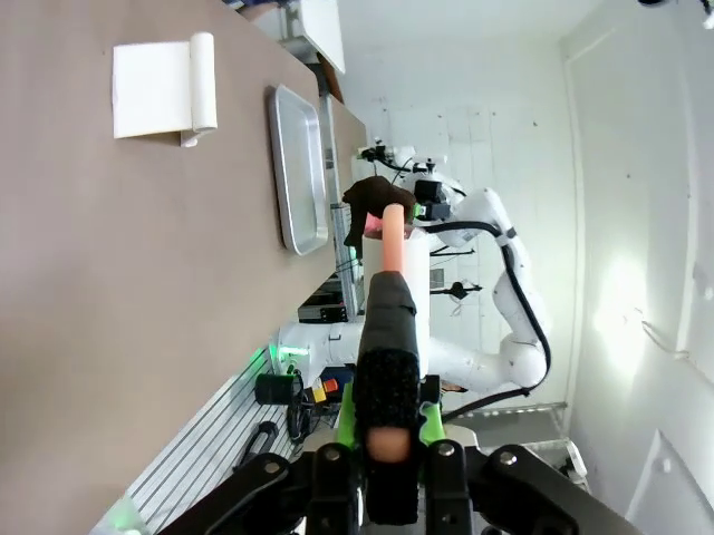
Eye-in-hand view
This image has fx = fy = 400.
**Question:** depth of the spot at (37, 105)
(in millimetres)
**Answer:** That's 240 millimetres.

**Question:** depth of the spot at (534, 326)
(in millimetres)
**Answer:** That's 906 millimetres.

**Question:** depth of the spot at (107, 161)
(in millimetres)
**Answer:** That's 336 millimetres.

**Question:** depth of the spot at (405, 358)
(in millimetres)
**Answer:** That's 116 millimetres.

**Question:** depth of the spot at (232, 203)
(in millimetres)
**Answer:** That's 603 millimetres.

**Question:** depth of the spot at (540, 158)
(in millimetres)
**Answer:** That's 3507 millimetres.

